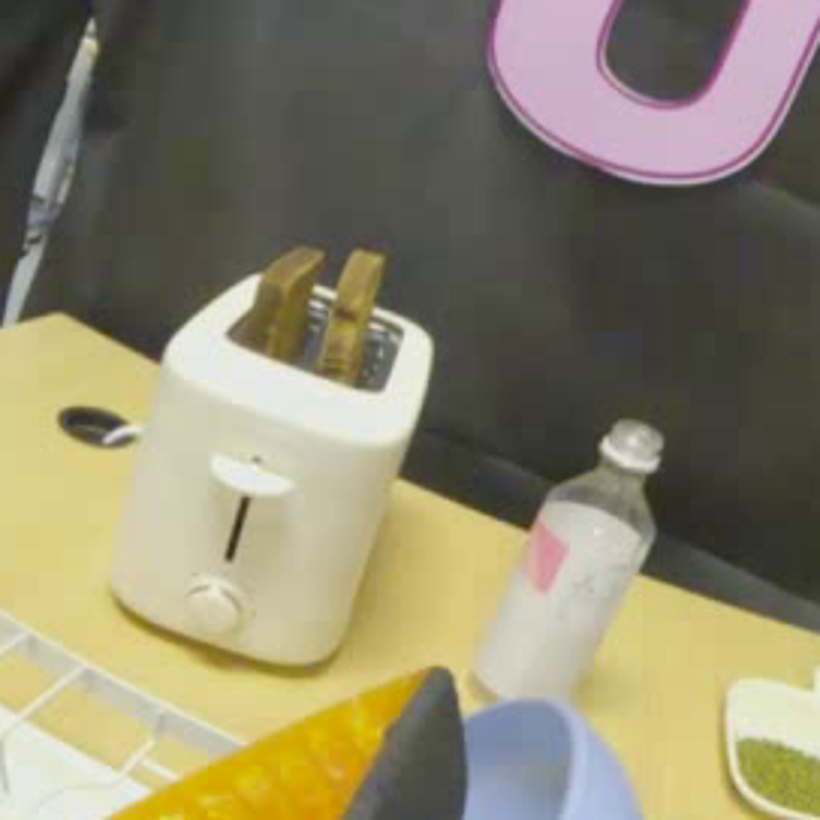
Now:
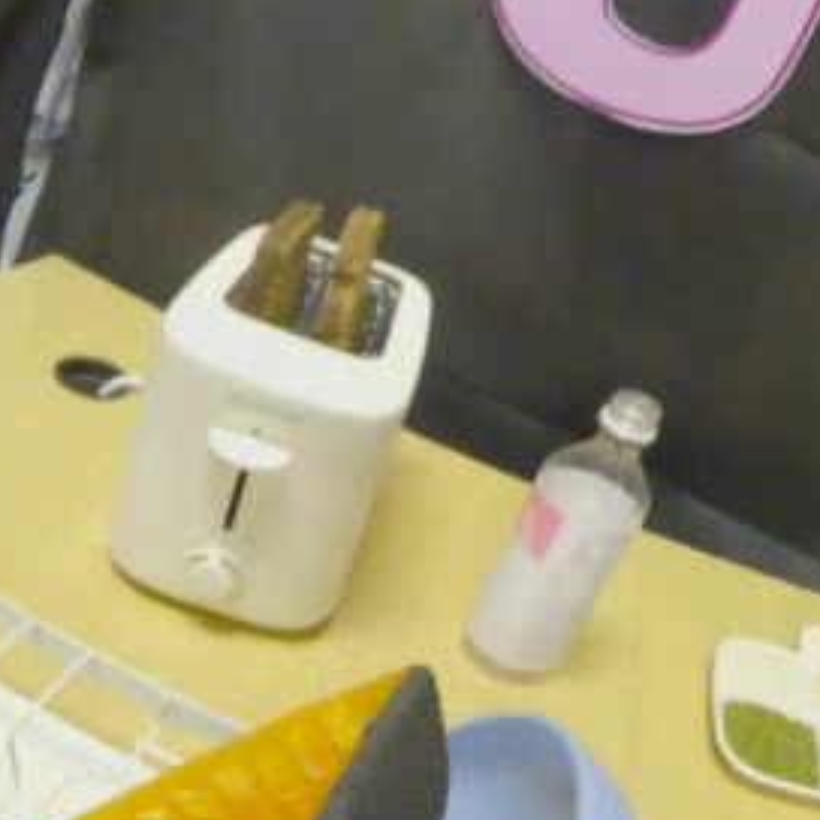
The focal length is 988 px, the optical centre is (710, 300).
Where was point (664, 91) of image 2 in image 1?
[658, 144]
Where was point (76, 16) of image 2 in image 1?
[79, 80]
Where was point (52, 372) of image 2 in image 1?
[57, 421]
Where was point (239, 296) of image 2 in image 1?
[242, 333]
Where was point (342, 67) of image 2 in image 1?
[342, 124]
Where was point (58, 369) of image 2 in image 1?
[63, 418]
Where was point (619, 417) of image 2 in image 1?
[621, 446]
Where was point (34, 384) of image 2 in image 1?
[39, 432]
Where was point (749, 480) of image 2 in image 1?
[757, 529]
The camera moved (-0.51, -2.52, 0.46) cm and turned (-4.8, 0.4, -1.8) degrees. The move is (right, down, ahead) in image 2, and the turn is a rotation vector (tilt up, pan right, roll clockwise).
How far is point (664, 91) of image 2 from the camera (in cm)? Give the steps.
Same point in image 1: (658, 144)
Lens distortion: too large to triangulate
Depth by eye: about 78.8 cm
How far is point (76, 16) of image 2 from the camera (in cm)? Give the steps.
Same point in image 1: (79, 80)
Lens distortion: too large to triangulate
Depth by eye: about 72.9 cm
